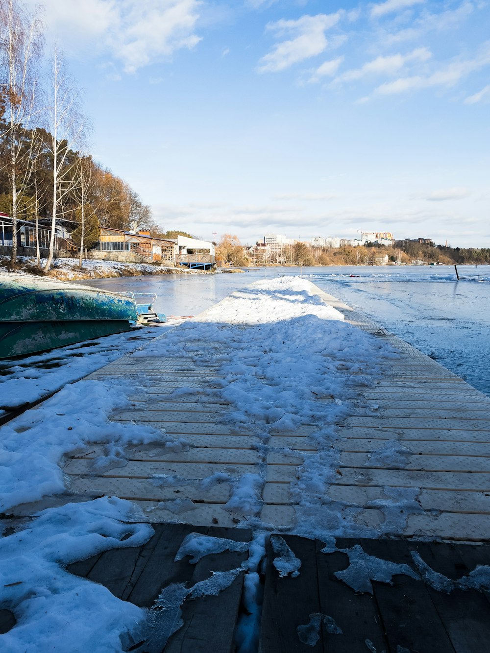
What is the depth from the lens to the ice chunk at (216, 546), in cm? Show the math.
Opposite edges: (182, 540), (247, 549)
True size across the view ≈ 28.2 cm
Apparent size = √((247 − 182)² + (549 − 540)²) = 66 px
Focal length ≈ 410 px
Depth = focal length × true size ÷ apparent size = 410 × 28.2 ÷ 66 = 175.2 cm
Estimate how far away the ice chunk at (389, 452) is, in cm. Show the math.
Opposite edges: (369, 451), (413, 453)
True size across the view ≈ 28.0 cm
Apparent size = √((413 − 369)² + (453 − 451)²) = 44 px
Depth = focal length × true size ÷ apparent size = 410 × 28.0 ÷ 44 = 260.9 cm
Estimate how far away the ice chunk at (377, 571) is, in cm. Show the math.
Opposite edges: (343, 549), (418, 579)
True size across the view ≈ 31.7 cm
Apparent size = √((418 − 343)² + (579 − 549)²) = 81 px
Depth = focal length × true size ÷ apparent size = 410 × 31.7 ÷ 81 = 160.5 cm
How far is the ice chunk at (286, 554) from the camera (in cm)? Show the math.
Opposite edges: (272, 536), (294, 577)
True size across the view ≈ 18.9 cm
Apparent size = √((294 − 272)² + (577 − 536)²) = 47 px
Depth = focal length × true size ÷ apparent size = 410 × 18.9 ÷ 47 = 164.9 cm
